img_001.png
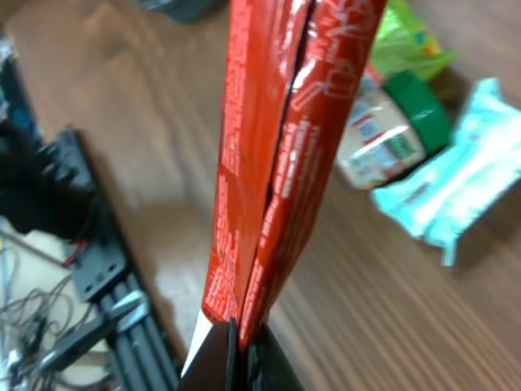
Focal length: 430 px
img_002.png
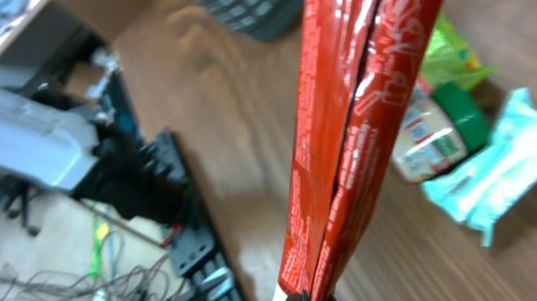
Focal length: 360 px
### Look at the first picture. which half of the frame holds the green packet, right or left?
right

